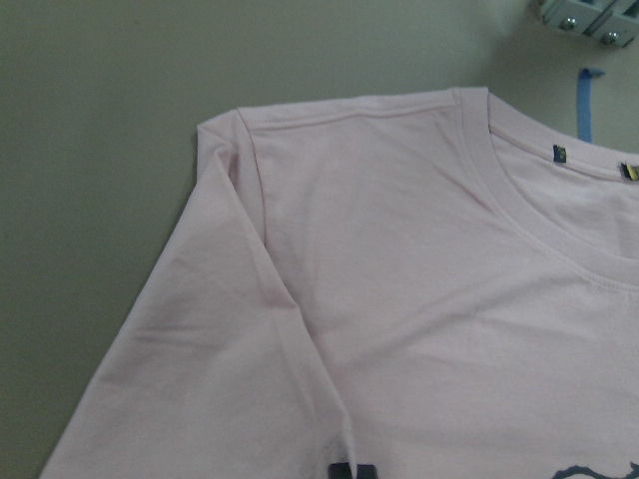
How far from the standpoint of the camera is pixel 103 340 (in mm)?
195

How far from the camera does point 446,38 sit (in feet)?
0.965

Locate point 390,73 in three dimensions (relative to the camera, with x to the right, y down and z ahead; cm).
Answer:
(4.2, -10.0, 27.5)

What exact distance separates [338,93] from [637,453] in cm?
24.2

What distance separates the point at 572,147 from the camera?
286 mm

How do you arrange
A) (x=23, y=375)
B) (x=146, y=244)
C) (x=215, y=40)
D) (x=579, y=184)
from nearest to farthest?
(x=23, y=375) → (x=146, y=244) → (x=215, y=40) → (x=579, y=184)

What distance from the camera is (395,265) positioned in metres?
0.233

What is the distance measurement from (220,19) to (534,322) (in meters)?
0.238

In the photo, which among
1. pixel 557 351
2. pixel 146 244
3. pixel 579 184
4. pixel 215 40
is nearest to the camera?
pixel 146 244

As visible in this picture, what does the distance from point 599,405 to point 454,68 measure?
0.674ft

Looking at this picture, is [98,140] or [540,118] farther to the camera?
[540,118]

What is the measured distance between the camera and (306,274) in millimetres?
222

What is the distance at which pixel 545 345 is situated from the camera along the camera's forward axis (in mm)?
236

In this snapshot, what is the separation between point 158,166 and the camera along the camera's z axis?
226 millimetres

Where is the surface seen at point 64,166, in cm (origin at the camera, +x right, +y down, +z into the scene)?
(-11.9, -3.5, 21.6)

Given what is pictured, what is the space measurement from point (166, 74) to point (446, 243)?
17.2 centimetres

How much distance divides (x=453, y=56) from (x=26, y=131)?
242 mm

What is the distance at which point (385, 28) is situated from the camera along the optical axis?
0.939 ft

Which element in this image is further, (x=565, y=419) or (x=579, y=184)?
(x=579, y=184)

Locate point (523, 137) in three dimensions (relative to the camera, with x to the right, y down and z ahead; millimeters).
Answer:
(123, -63, 280)

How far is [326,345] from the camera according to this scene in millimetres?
212

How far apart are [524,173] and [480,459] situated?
15.9 cm

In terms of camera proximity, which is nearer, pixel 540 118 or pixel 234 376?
pixel 234 376
